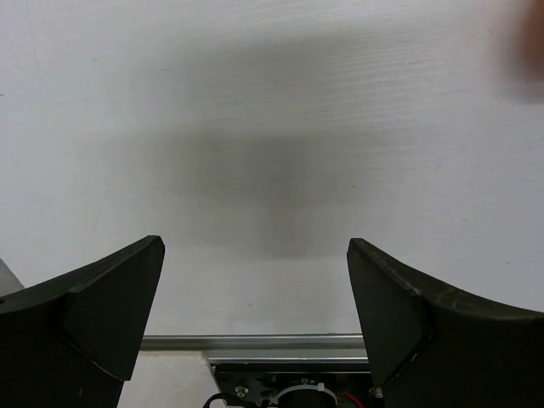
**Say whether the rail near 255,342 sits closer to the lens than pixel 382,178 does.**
no

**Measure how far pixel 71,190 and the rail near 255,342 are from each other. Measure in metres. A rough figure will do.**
0.22

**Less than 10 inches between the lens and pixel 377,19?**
yes

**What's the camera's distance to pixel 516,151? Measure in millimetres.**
194

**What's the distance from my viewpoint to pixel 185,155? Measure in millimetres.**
213

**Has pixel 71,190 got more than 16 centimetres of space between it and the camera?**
yes

